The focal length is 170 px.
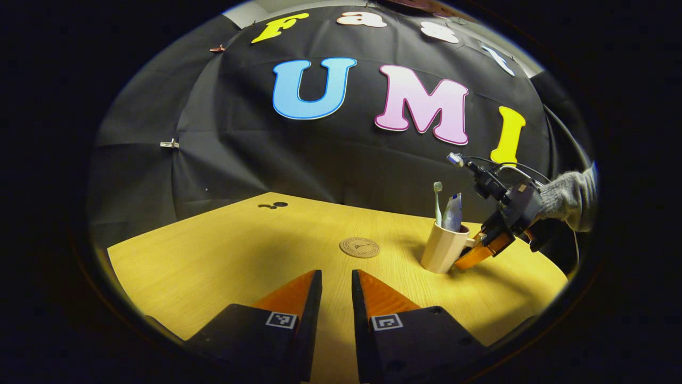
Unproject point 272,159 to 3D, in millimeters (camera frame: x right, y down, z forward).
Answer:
(-274, -169, 638)

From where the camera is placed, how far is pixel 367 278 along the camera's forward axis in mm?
132

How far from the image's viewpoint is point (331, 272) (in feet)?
0.870

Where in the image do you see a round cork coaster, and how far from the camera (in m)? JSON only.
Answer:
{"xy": [359, 247], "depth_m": 0.365}

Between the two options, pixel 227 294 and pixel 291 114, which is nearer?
pixel 227 294

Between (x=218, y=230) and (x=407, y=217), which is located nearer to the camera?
(x=218, y=230)

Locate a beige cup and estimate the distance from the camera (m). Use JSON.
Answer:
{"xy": [441, 249], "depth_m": 0.268}

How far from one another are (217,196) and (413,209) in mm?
849

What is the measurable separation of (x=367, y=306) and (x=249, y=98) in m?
0.803

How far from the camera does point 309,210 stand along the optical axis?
568 mm

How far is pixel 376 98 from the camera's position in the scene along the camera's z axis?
1.588ft

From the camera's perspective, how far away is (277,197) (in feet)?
2.204

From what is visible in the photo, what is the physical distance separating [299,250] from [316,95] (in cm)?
55.6

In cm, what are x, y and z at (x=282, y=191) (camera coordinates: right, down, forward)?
(-24.6, -2.6, 69.8)

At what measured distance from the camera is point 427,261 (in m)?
0.289

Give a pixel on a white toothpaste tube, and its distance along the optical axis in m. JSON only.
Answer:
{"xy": [453, 212], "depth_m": 0.281}

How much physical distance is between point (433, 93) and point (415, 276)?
2.104ft

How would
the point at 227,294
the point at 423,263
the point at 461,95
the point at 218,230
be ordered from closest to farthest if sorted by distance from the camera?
the point at 227,294 → the point at 423,263 → the point at 218,230 → the point at 461,95

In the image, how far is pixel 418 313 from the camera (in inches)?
2.61

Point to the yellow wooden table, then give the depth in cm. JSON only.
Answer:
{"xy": [224, 250], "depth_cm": 26.3}

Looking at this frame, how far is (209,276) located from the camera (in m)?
0.184
